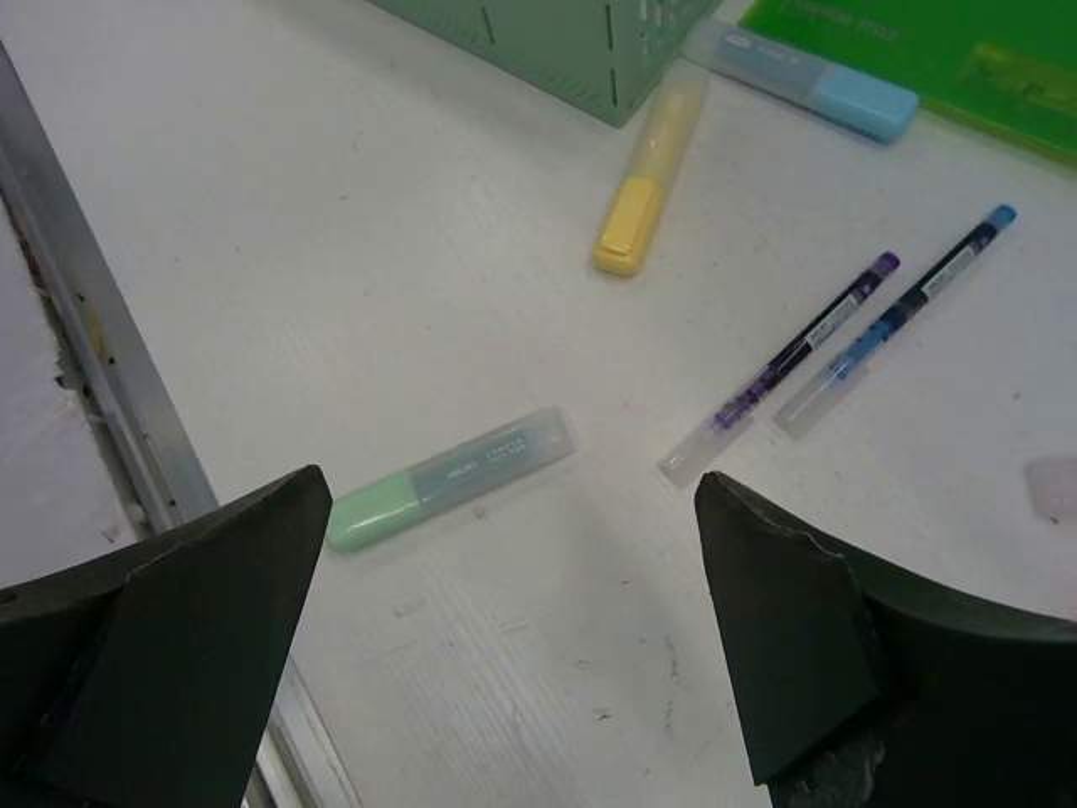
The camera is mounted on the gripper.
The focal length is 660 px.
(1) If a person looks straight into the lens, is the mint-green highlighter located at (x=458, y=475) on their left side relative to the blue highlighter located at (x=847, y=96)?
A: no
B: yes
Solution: A
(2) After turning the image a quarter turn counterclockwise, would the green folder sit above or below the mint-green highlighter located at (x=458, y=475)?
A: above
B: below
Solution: A
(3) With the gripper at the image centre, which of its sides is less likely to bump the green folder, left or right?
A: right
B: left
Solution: B
